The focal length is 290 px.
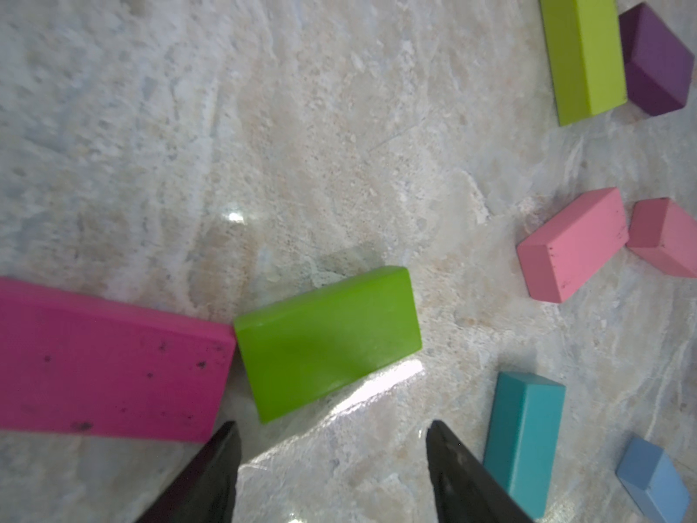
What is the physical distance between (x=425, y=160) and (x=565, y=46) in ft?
0.30

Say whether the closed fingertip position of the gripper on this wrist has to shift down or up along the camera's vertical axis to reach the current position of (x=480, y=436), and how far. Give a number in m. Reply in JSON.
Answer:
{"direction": "down", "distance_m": 0.028}

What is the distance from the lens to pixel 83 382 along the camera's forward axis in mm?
66

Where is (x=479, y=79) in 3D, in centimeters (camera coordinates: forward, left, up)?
(13.2, -5.7, 7.4)

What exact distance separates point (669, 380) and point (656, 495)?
0.08m

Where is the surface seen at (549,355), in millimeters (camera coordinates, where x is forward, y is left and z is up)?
(163, -109, -48)

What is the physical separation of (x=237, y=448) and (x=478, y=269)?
118mm

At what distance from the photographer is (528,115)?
0.15 meters

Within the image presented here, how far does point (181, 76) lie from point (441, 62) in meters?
0.10

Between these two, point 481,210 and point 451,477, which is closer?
point 451,477

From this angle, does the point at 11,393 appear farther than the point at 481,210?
No

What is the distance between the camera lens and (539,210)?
6.04 inches

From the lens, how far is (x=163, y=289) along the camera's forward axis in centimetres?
8.4

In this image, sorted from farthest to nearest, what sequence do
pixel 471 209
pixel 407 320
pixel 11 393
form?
pixel 471 209 → pixel 407 320 → pixel 11 393

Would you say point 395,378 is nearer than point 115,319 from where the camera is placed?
No

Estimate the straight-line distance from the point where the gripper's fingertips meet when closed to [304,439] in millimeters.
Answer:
19

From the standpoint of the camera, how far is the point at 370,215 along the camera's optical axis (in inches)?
4.43

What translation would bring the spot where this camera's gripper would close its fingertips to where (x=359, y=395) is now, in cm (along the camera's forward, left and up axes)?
(2.0, -0.8, 0.2)

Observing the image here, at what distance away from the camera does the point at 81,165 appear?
0.07 m

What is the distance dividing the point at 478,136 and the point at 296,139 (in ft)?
0.27

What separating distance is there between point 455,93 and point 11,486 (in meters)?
0.19

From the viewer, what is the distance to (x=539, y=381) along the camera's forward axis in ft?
0.47

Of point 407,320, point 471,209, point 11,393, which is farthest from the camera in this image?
point 471,209

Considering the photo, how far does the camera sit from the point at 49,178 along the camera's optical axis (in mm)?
73

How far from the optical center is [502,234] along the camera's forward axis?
0.470 ft

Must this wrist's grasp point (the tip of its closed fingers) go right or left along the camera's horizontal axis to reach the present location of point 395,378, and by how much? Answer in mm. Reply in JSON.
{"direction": "right", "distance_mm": 23}

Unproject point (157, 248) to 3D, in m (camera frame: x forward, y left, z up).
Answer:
(0.083, 0.056, 0.003)
